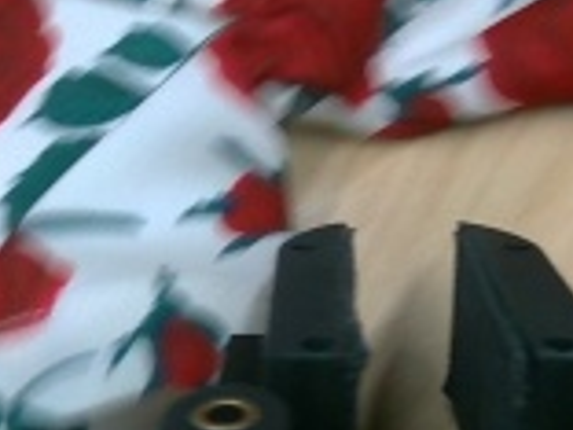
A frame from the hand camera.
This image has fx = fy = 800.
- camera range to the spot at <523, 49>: 13.5 cm
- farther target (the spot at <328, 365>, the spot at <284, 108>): The spot at <284, 108>
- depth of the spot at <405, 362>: 10.4 cm
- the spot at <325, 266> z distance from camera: 9.2 cm
